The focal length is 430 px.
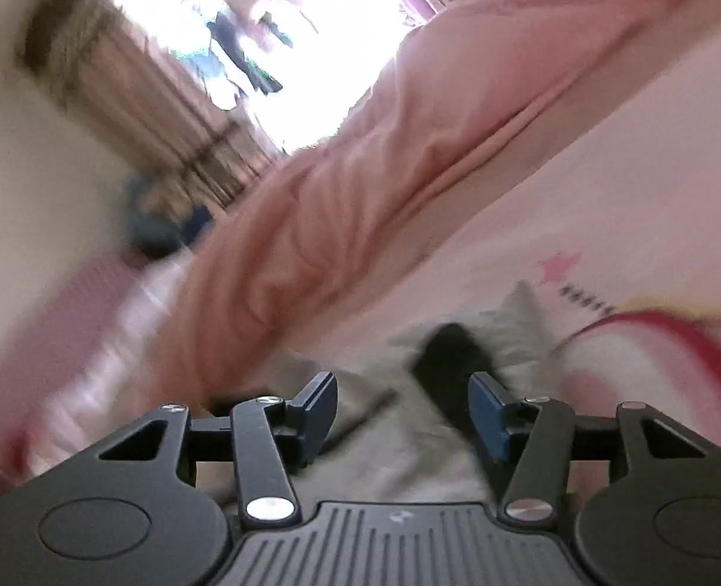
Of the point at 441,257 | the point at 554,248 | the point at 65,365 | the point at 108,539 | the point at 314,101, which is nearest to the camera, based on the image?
the point at 108,539

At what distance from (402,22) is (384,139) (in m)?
2.35

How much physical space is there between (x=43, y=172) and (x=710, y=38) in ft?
9.61

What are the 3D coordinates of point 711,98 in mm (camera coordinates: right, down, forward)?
(264, -148, 233)

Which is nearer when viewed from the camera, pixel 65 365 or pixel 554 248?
pixel 554 248

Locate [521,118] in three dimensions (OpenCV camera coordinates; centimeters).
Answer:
(19.2, -21.1, 48.0)

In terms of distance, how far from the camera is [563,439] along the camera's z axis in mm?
74

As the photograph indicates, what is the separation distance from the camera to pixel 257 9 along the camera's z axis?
2424 millimetres

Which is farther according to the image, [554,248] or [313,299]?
[313,299]

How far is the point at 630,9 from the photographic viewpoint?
1.321 feet

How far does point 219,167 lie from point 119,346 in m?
1.18

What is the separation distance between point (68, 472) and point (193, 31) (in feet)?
10.86

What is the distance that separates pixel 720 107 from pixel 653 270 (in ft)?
0.52

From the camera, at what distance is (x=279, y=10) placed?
2640 mm

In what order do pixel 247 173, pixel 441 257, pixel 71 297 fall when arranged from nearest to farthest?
pixel 441 257 < pixel 71 297 < pixel 247 173

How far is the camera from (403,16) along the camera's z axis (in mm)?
2334

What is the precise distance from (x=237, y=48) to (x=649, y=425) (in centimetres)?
328.3

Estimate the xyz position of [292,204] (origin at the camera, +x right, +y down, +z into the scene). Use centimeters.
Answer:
(-10.3, -13.3, 65.3)

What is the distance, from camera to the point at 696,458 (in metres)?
0.06

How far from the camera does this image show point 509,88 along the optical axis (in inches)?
19.55

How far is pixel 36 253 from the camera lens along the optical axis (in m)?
1.90

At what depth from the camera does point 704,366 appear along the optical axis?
151 millimetres

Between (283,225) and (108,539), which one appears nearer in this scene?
(108,539)
